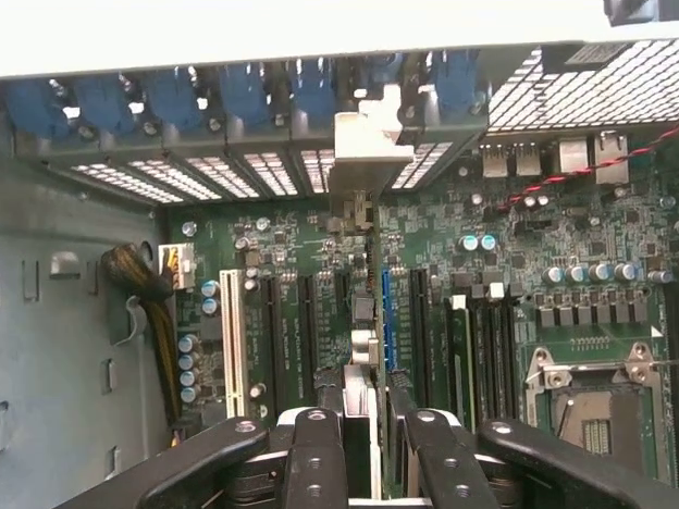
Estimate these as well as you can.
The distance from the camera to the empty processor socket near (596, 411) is 23.5cm.
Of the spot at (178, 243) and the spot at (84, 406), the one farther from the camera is the spot at (178, 243).
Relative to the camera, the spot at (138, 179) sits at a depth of 17.3cm.
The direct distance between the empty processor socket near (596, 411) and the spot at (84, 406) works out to 25.4cm.
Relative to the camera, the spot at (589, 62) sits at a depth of 11.1cm.
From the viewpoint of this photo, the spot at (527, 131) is 20.7cm away.
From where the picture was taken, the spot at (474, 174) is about 23.4cm away.
